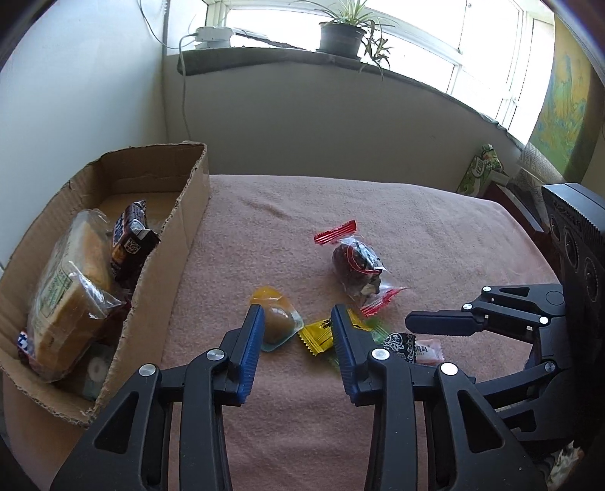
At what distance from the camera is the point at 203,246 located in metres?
0.20

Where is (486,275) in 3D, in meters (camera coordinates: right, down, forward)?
(0.237, 0.030, 0.221)

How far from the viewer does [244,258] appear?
0.20m

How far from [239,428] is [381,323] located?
12.0cm

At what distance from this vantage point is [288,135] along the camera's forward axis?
633 millimetres

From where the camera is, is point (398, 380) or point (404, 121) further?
point (404, 121)

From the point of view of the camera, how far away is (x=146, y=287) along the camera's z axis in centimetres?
10.3

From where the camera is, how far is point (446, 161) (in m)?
0.75

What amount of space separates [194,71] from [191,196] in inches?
21.96

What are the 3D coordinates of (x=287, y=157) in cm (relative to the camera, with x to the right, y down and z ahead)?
(-3.2, -29.1, 68.3)

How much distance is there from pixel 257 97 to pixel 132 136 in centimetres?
34.8

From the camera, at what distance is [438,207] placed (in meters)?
0.30

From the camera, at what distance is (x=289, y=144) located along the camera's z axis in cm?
65.3

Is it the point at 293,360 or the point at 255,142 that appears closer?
the point at 293,360

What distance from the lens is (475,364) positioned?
14.3cm

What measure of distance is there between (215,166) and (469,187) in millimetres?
1022
